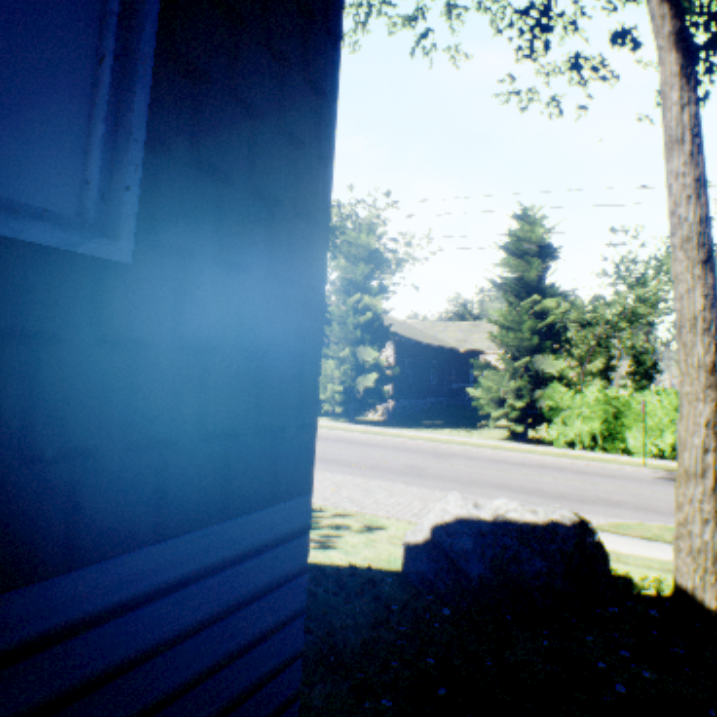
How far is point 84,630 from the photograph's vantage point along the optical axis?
5.54ft

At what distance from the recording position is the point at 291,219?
2.49 m

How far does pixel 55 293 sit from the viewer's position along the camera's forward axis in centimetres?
150

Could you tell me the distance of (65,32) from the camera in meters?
3.33

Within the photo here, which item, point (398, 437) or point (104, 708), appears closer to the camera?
point (104, 708)

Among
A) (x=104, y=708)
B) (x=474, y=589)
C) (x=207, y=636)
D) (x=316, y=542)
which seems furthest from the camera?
(x=316, y=542)

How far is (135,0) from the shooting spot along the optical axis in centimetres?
167

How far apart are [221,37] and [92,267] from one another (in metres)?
0.97

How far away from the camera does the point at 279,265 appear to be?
2431mm

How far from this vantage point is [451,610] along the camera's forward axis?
846 cm

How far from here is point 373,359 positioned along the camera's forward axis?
1250 inches

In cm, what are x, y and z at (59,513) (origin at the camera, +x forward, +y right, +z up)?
(158, -75, -38)

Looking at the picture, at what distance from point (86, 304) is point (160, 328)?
0.29 meters

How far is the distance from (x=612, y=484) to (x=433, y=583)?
39.5 ft

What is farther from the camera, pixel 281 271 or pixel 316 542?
pixel 316 542

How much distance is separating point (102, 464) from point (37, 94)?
109 inches

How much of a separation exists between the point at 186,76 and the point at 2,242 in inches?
33.2

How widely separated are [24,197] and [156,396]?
227cm

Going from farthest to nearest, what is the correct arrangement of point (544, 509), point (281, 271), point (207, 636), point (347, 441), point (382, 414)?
point (382, 414) > point (347, 441) > point (544, 509) > point (281, 271) > point (207, 636)

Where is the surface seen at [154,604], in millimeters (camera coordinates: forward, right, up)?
(1929, -610, -717)

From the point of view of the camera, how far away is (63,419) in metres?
1.56

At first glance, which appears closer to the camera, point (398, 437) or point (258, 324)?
point (258, 324)

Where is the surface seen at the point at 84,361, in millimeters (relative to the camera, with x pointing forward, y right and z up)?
(1600, -716, -3)
